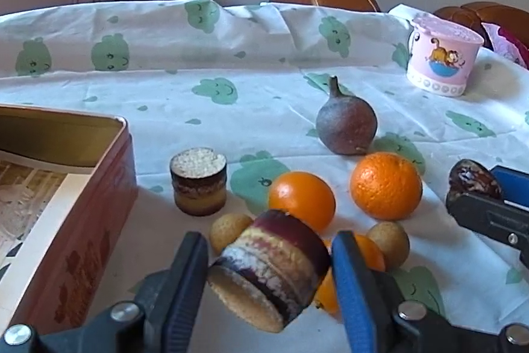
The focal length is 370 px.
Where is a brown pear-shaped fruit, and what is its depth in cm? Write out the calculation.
Pixel: (347, 120)
Edges: (336, 153), (355, 96)
Span in pixels = √((355 - 336)² + (153 - 96)²) = 60 px
Real span ≈ 4.5 cm
Depth = focal length · real span / span in pixels = 370 · 4.5 / 60 = 27.8 cm
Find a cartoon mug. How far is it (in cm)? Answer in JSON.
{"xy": [444, 49], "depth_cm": 40.9}
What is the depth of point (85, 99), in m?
0.310
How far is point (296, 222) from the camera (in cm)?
11.9
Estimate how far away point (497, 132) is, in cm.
36.4
